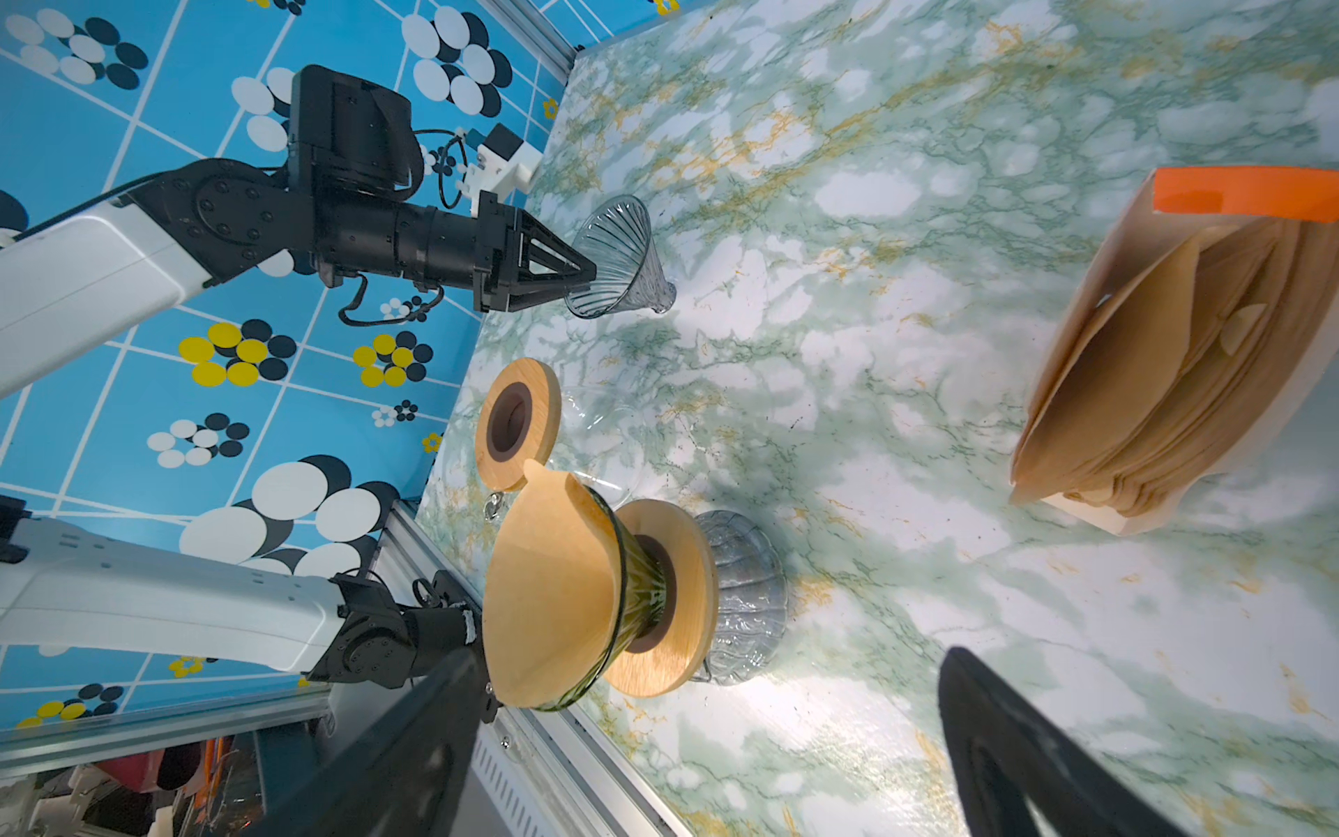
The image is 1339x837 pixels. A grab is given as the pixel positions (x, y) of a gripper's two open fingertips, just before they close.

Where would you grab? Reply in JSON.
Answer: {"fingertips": [[622, 333], [674, 239]]}

